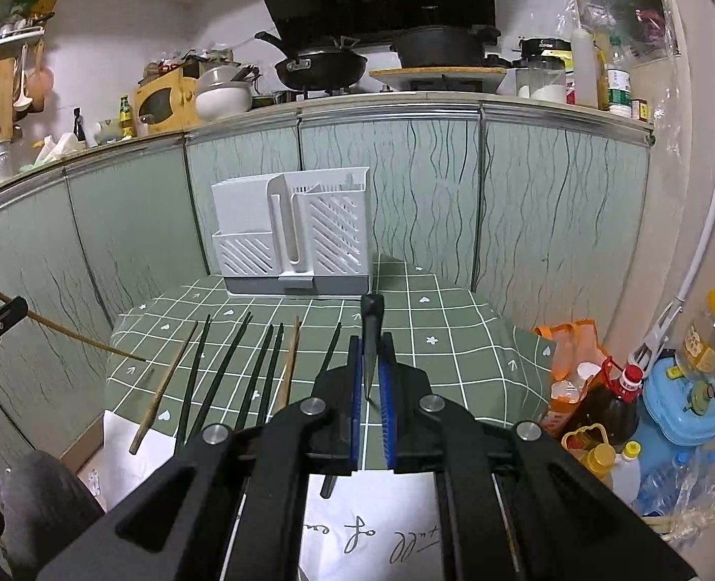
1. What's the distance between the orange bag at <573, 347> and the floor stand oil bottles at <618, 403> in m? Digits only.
0.217
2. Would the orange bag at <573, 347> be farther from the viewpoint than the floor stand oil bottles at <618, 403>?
yes
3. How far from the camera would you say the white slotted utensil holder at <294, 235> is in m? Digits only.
0.438
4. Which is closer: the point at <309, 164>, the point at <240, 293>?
point at <240, 293>
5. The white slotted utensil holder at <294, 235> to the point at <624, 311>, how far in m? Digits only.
0.814
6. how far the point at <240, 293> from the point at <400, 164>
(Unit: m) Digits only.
0.458
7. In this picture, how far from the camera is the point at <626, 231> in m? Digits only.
0.537
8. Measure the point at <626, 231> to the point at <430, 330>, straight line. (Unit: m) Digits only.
0.608
